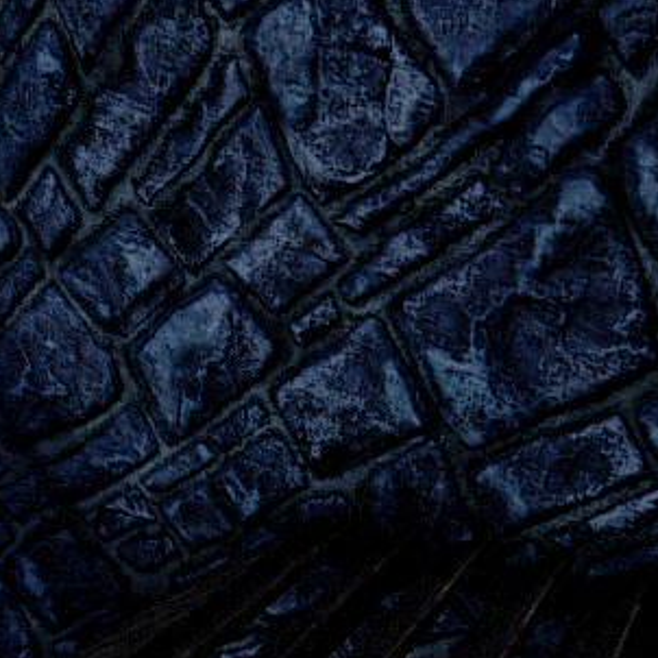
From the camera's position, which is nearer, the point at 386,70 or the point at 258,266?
the point at 386,70

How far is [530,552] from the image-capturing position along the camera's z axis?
309 cm

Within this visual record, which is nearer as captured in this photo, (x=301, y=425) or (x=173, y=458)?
(x=301, y=425)

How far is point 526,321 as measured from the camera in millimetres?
2863

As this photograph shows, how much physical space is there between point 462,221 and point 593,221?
1.83 feet

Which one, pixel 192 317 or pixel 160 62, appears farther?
pixel 192 317

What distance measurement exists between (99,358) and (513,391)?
271 cm

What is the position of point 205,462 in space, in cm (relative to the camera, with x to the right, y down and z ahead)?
(-70, 82, 430)

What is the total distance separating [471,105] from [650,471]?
1.64m

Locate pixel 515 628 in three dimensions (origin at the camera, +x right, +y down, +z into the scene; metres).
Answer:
(0.72, 1.16, 2.49)

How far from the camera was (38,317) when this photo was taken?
4.85 meters

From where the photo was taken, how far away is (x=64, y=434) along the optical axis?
5.05 metres

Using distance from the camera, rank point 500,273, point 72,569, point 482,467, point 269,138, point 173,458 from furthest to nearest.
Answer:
point 72,569 > point 173,458 > point 269,138 > point 482,467 > point 500,273

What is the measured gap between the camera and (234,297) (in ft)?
12.5

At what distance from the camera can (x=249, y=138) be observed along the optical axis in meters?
3.51

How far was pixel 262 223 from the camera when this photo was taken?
11.8ft

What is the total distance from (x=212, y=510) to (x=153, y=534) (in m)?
0.66

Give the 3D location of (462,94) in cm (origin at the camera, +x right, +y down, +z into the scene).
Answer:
(54, -89, 283)

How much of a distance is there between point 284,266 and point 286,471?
3.74 feet

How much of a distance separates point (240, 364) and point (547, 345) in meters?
1.75

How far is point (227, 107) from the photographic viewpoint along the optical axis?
11.6 feet

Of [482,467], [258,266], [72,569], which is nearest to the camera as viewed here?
[482,467]

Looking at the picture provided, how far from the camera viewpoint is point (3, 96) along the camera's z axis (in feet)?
14.6
